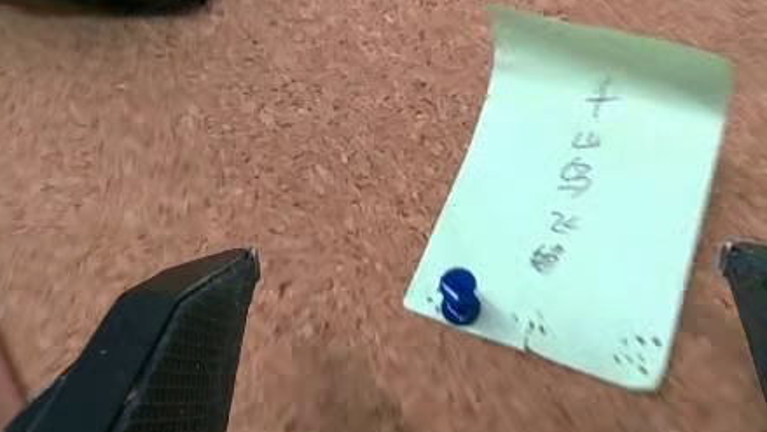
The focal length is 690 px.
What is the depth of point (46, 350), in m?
0.134
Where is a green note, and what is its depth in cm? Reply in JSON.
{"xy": [587, 195], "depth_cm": 14.9}
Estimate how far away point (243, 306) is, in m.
0.098
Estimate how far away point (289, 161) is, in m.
0.155
